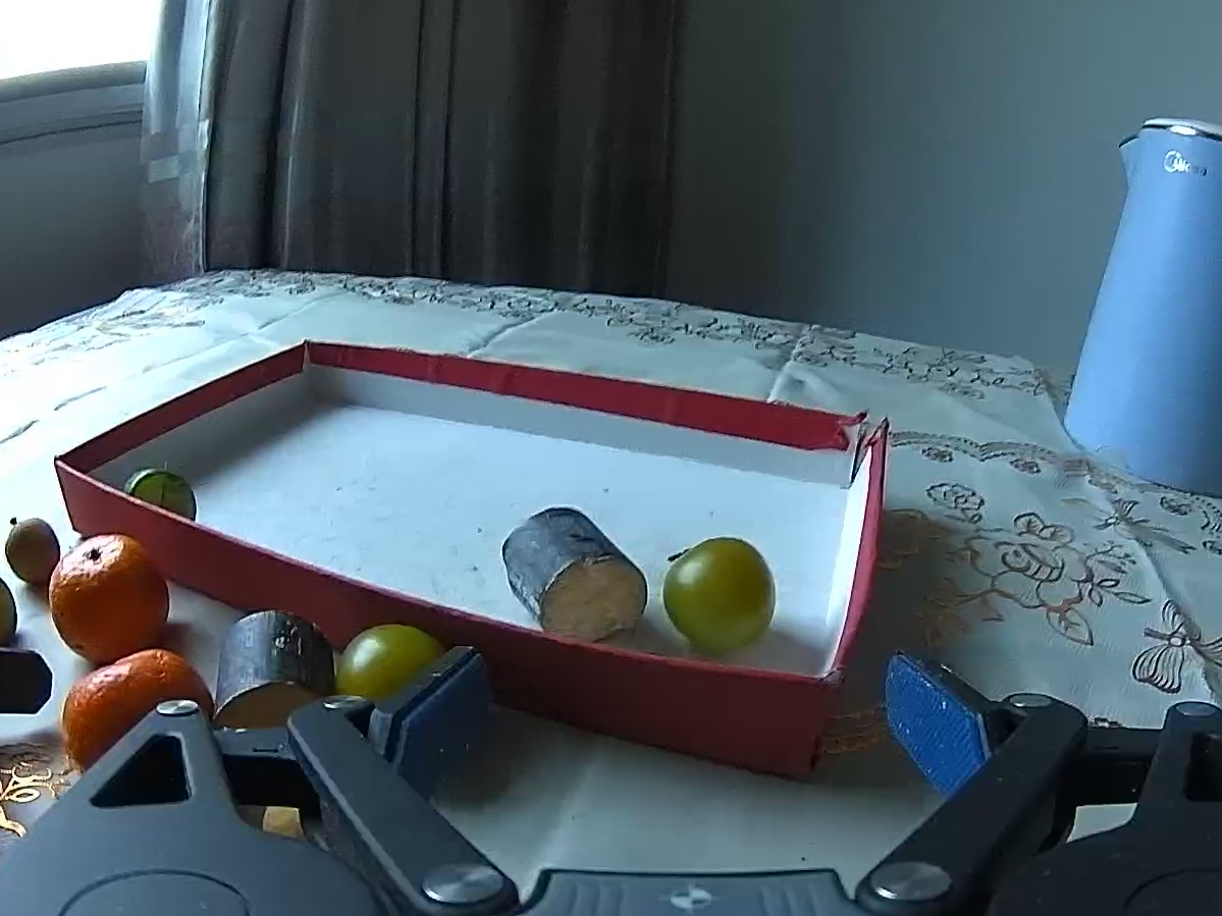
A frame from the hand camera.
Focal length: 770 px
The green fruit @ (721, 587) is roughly 3 cm across.
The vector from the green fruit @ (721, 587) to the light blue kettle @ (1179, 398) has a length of 35 cm.
